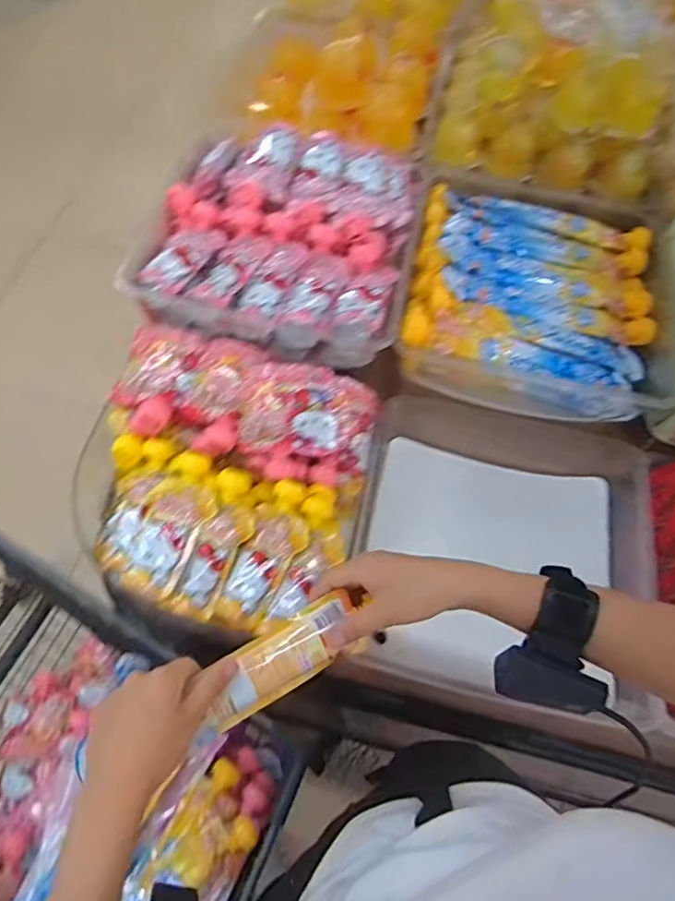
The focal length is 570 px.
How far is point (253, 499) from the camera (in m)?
0.55
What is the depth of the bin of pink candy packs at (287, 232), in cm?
66.5
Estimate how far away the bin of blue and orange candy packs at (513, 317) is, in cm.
66.5
